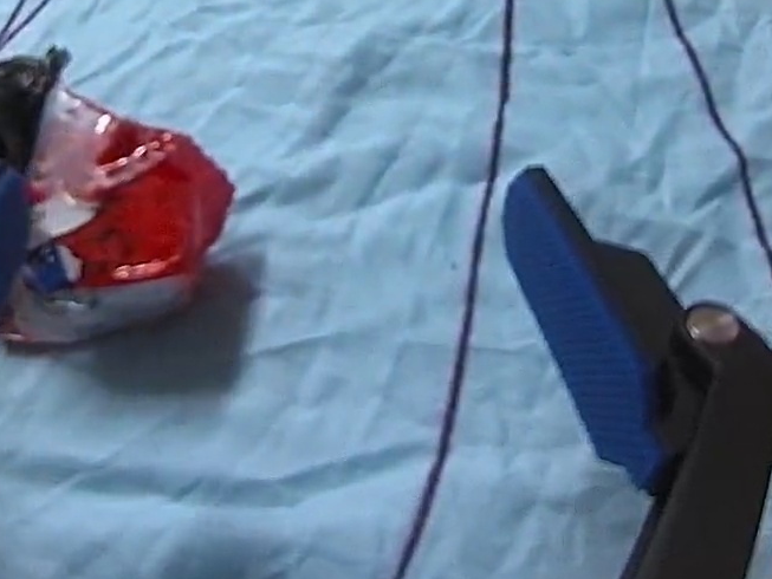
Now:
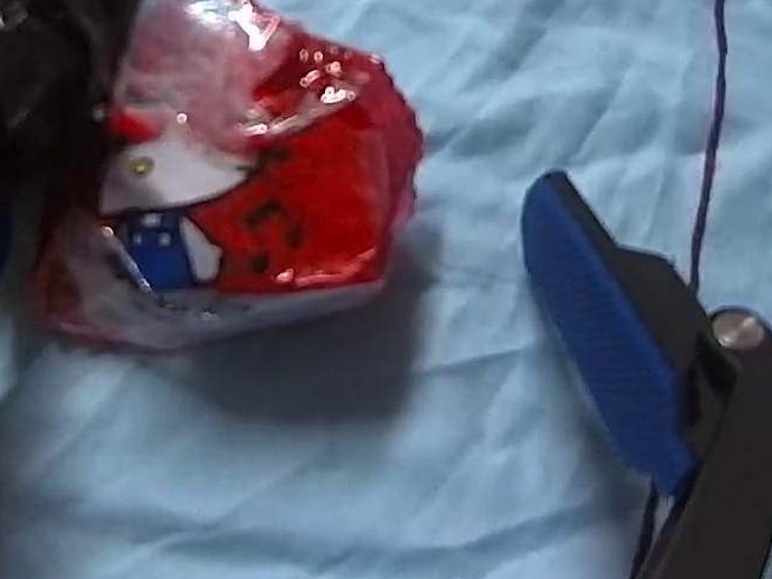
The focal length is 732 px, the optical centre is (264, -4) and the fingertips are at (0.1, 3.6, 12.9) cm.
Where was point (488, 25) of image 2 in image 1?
[304, 108]
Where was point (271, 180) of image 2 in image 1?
[111, 215]
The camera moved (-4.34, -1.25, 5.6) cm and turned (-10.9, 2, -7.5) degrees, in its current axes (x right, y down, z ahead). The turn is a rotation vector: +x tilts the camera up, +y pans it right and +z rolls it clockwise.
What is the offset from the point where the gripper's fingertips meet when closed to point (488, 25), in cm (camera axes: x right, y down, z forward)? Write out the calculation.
Same point in image 1: (304, 108)
Lens distortion: small
Without the rotation = (304, 108) rotated by (10.9, -2, 7.5) degrees = (272, -29)
Disparity in x = 272 - 488 = -216 px
Pixels from centre = 272 - 264 = 8 px
Depth = (focal length * move right - pixels from centre * move ahead) / disparity = (732 * (-4.34) - 8 * 5.6) / (-216) = (-3176.88 - 44.8) / (-216) = -3221.68 / (-216) = 14.9 cm
Right of the camera = (x - centre x) * depth / focal length = (488 - 264) * 14.9 / 732 = 4.6 cm
Down from the camera = (y - centre y) * depth / focal length = (25 - (-4)) * 14.9 / 732 = 0.6 cm
From the fingertips = (right, down, depth) - fingertips = (4.6, 0.6, 14.9) - (0.1, 3.6, 12.9) = (4.5, -3.0, 2.0) cm
Between the fingers? no
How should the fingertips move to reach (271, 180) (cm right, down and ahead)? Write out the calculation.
Same point in image 1: (111, 215)
Lens distortion: small
Without the rotation = (111, 215) rotated by (10.9, -2, 7.5) degrees = (72, 49)
Disparity in x = 72 - 271 = -199 px
Pixels from centre = 72 - 264 = -192 px
Depth = (focal length * move right - pixels from centre * move ahead) / disparity = (732 * (-4.34) - (-192) * 5.6) / (-199) = (-3176.88 - (-1075.2)) / (-199) = -2101.68 / (-199) = 10.6 cm
Right of the camera = (x - centre x) * depth / focal length = (271 - 264) * 10.6 / 732 = 0.1 cm
Down from the camera = (y - centre y) * depth / focal length = (180 - (-4)) * 10.6 / 732 = 2.7 cm
From the fingertips = (right, down, depth) - fingertips = (0.1, 2.7, 10.6) - (0.1, 3.6, 12.9) = (0.0, -0.9, -2.3) cm
Between the fingers? maybe
